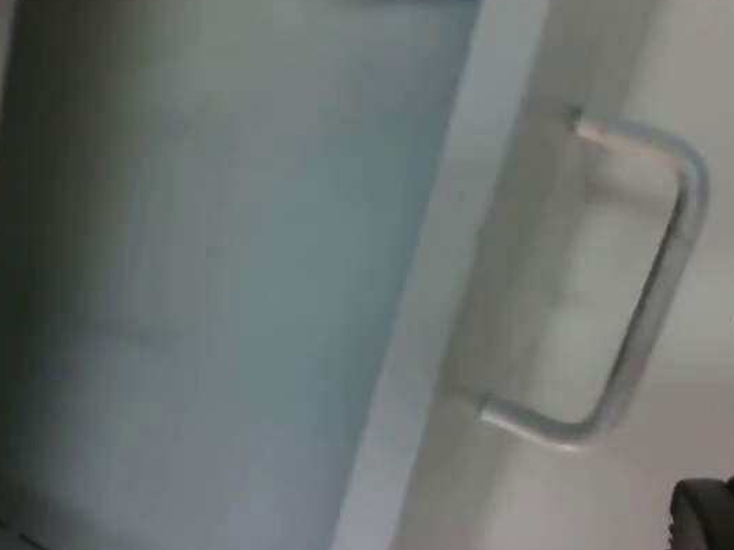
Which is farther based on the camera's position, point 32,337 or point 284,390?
point 32,337

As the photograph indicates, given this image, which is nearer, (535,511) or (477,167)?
(477,167)

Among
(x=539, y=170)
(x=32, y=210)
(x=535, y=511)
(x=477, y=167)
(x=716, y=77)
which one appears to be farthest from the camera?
(x=32, y=210)

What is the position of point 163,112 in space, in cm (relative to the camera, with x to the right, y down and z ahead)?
(-6.2, -5.0, 26.5)

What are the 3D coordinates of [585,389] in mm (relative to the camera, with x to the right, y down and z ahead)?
(58, 30, 223)

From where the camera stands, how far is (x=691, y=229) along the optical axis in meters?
0.168

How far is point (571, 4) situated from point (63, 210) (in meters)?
0.196

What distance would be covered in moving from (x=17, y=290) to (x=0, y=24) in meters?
0.136

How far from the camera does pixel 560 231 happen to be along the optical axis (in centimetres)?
20.7

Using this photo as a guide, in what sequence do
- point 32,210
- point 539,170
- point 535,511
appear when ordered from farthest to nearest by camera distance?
point 32,210 > point 535,511 > point 539,170

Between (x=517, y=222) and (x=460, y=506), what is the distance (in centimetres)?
7.6

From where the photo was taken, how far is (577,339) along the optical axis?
0.224 meters

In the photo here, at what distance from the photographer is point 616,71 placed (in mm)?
210

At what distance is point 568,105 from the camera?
173 mm

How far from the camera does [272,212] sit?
247mm

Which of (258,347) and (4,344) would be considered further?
(4,344)

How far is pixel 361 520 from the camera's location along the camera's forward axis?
163 mm

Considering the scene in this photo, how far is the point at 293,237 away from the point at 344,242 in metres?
0.017

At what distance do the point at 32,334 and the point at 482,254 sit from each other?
20.0 cm

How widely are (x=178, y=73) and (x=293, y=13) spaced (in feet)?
0.140

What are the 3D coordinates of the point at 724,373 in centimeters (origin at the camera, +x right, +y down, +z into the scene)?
(8.6, 2.4, 20.4)

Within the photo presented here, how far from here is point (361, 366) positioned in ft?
0.774

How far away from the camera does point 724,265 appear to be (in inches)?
8.02
